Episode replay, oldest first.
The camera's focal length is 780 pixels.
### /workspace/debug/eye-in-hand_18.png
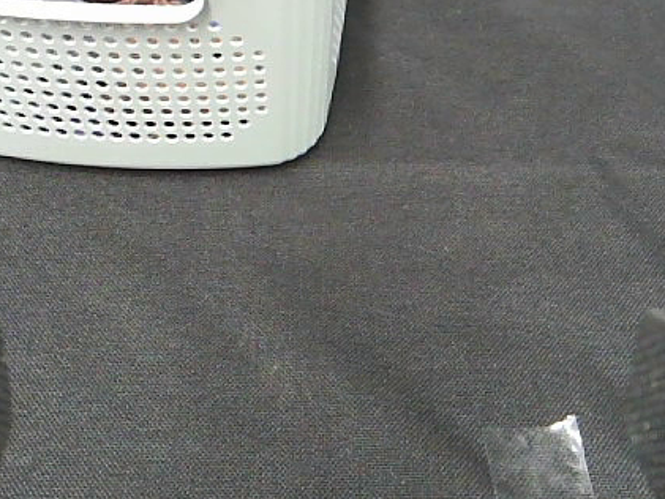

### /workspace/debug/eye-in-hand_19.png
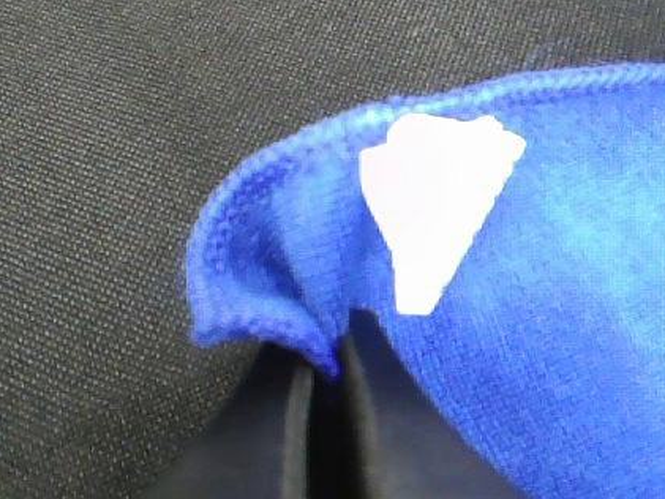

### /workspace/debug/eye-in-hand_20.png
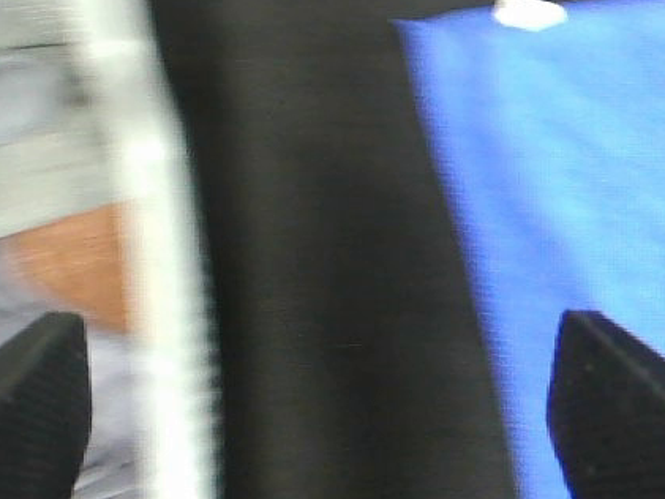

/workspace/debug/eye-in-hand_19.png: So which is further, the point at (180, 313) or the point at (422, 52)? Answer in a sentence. Of the point at (180, 313) and the point at (422, 52), the one sitting further away is the point at (422, 52).
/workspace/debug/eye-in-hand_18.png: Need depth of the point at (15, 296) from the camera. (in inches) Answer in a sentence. In camera coordinates, the point at (15, 296) has a depth of 16.3 inches.
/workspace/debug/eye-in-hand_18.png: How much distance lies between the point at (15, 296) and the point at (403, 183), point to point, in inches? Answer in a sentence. As the crow flies, the point at (15, 296) to the point at (403, 183) is 8.8 inches.
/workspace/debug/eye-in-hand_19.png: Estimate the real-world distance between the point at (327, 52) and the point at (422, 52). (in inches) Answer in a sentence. The point at (327, 52) and the point at (422, 52) sit about 1.1 inches from each other.
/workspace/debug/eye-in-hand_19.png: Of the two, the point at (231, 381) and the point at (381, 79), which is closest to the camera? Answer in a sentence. Of the point at (231, 381) and the point at (381, 79), the shallower in depth is the point at (231, 381).
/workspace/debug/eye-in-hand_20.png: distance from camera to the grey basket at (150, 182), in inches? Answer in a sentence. The grey basket at (150, 182) lies at roughly 10.7 inches from the camera.
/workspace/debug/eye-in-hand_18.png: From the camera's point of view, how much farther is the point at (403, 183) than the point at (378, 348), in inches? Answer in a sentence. The depth gap between the point at (378, 348) and the farther point at (403, 183) is 2.4 inches.
